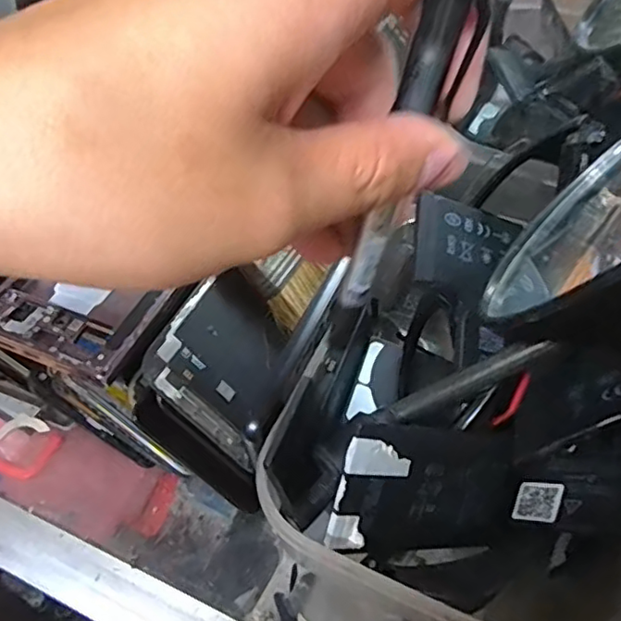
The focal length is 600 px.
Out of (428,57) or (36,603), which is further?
(36,603)

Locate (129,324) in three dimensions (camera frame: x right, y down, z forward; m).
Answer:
(-0.074, 0.006, 0.237)

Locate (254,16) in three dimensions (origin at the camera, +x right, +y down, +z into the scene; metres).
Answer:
(-0.011, -0.054, 0.112)

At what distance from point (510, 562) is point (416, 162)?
13.8 centimetres

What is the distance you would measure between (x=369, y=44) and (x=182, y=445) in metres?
0.165

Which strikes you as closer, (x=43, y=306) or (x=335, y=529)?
(x=335, y=529)

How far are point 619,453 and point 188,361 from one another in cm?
16.3

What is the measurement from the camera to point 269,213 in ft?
0.426

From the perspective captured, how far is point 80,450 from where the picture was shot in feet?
1.791

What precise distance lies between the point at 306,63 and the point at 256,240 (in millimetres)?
37

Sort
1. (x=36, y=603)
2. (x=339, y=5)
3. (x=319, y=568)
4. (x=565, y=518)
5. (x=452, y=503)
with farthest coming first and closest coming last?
(x=36, y=603) → (x=319, y=568) → (x=452, y=503) → (x=565, y=518) → (x=339, y=5)

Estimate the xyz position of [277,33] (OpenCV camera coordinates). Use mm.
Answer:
(-7, -51, 114)

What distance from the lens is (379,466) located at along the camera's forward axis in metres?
0.204

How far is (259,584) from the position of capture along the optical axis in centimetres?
24.5

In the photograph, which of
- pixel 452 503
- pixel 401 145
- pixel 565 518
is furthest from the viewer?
pixel 452 503

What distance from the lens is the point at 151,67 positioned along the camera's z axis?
109mm

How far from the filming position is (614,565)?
0.186 meters

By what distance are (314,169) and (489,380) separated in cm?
11.8

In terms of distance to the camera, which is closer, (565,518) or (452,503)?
(565,518)

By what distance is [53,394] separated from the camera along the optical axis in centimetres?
25.1

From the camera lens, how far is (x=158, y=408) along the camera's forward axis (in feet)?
0.786

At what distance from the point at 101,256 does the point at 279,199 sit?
4.0 cm

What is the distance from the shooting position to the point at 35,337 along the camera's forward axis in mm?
241
